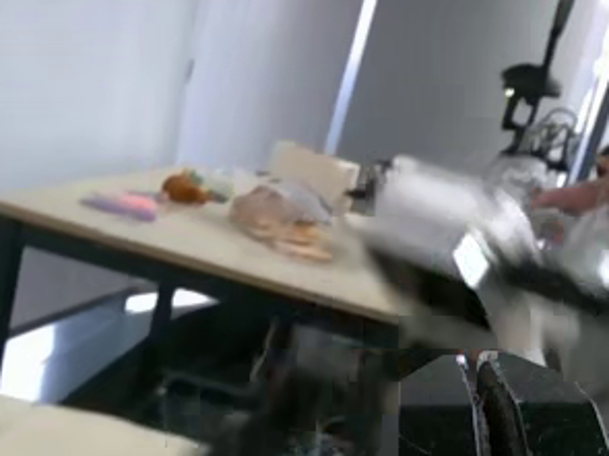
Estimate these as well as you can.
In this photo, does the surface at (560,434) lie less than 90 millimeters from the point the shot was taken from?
yes

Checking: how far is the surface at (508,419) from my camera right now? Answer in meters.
0.070 meters

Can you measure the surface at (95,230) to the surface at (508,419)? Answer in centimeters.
124.6 centimeters

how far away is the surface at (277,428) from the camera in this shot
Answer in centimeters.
29.6 centimeters

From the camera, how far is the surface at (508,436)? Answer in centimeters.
6.9 centimeters

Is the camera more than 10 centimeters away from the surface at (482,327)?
yes

